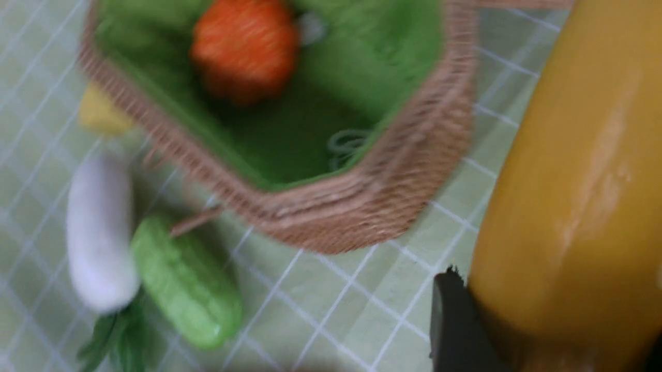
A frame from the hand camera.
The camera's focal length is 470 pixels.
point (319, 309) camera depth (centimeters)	36.0
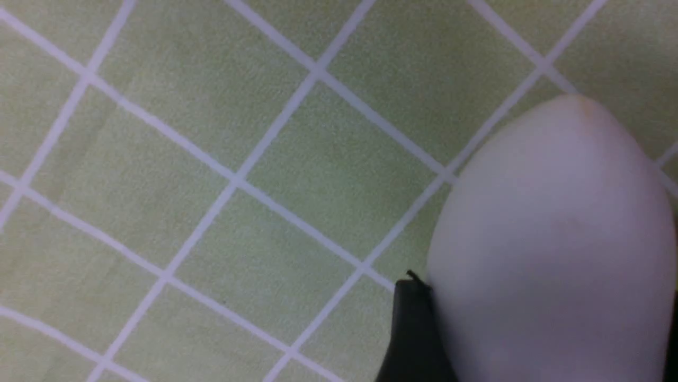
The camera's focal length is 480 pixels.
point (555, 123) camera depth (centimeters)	9.7
